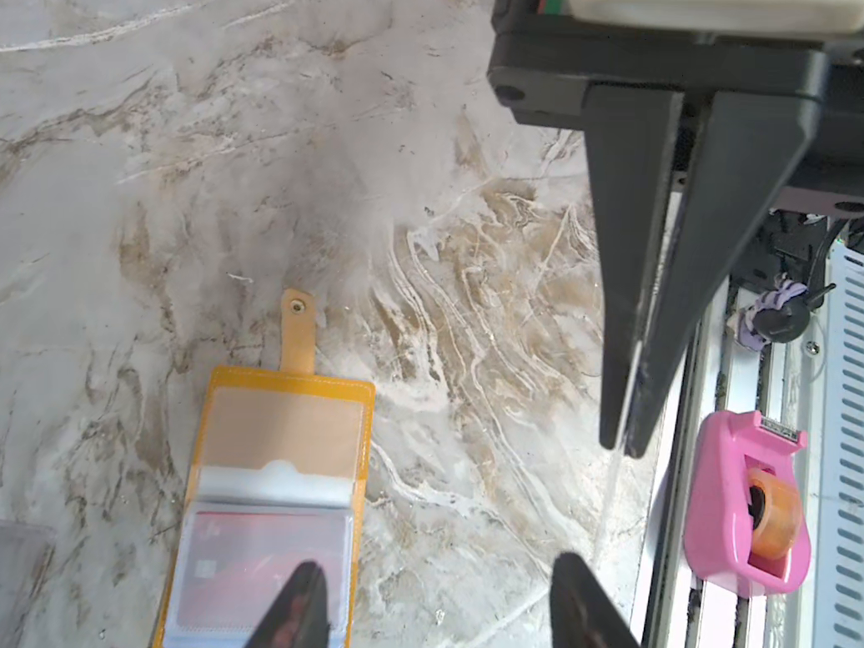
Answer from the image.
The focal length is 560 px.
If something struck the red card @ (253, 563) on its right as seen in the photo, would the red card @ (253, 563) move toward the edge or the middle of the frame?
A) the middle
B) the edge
B
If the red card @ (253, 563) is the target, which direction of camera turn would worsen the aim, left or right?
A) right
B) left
A
